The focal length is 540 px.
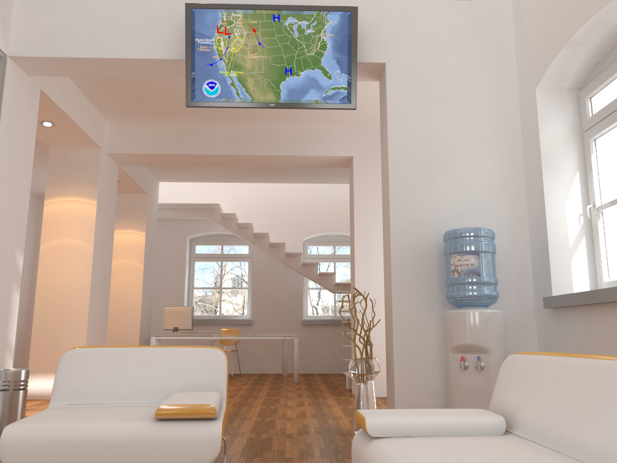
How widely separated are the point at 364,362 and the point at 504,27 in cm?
310

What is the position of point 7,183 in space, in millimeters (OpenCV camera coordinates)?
(-2502, -396, 4500)

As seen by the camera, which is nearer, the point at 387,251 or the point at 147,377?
the point at 147,377

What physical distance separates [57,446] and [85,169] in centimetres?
499

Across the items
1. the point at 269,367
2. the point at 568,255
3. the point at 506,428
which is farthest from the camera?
the point at 269,367

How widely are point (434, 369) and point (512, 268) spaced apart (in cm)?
101

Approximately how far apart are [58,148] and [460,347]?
5.38m

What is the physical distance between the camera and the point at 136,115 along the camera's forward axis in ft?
22.0

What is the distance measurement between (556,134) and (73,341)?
5.46 meters

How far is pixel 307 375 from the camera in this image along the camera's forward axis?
989 centimetres

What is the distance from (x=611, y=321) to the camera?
10.6 feet

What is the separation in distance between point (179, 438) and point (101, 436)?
0.32 metres

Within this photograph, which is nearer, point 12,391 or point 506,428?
point 506,428

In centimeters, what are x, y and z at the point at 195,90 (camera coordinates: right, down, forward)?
(-91, -115, 440)

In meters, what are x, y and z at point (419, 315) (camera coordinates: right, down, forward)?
(0.86, 0.65, 4.20)

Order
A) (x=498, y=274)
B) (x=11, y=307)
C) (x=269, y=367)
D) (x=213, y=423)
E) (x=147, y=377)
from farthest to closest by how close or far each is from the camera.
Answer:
(x=269, y=367) > (x=11, y=307) > (x=498, y=274) > (x=147, y=377) > (x=213, y=423)

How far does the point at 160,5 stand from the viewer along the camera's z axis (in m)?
4.63

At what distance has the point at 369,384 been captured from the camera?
4.34 m

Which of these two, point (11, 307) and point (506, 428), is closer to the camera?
point (506, 428)

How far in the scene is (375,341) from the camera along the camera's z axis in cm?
657

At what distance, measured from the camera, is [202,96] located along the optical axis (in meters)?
4.40

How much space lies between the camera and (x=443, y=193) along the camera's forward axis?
173 inches

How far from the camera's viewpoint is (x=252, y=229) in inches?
398
